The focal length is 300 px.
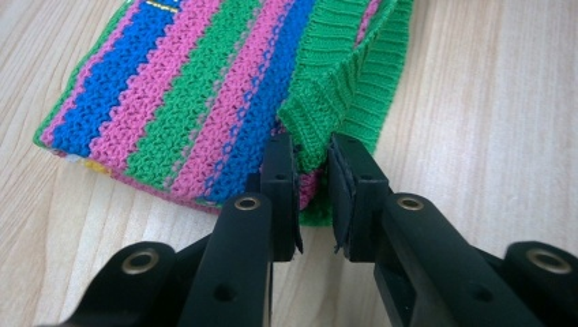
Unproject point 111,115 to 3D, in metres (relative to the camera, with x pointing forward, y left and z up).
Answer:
(0.114, 0.069, 0.019)

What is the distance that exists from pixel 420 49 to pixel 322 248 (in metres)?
0.096

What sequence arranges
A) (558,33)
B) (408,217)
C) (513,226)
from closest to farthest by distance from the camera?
(408,217), (513,226), (558,33)

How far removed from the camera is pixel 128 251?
6.2 centimetres

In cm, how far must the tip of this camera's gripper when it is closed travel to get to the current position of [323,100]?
3.1

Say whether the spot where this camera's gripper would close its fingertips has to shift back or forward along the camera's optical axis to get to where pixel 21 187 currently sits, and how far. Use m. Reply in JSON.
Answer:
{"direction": "forward", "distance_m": 0.025}

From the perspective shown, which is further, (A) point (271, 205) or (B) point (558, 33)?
(B) point (558, 33)

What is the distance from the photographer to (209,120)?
4.84 inches

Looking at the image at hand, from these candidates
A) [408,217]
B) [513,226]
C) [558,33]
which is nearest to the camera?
[408,217]

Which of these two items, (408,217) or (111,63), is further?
(111,63)

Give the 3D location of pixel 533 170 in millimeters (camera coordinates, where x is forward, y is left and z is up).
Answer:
(107, -89, -3)

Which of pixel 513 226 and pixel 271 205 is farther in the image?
pixel 513 226

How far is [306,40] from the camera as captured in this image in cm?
12.7

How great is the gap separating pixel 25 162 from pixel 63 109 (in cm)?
4.2

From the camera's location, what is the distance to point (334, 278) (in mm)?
105

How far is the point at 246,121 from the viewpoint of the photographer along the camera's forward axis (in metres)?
0.115

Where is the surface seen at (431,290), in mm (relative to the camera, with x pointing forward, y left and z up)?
(50, -24, -22)

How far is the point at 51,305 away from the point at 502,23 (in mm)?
223

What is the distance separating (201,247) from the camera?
0.231 ft

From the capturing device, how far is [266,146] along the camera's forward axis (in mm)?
97

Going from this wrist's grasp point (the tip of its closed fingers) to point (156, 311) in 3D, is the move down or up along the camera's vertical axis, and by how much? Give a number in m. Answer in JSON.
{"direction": "down", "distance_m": 0.018}

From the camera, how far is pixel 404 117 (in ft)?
0.396

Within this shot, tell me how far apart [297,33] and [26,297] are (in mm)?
158

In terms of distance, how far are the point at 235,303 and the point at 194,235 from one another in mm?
75

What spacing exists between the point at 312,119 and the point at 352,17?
0.056 m

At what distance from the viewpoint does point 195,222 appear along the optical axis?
4.71 inches

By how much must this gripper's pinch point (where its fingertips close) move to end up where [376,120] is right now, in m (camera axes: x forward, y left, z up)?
(0.005, -0.026, 0.025)
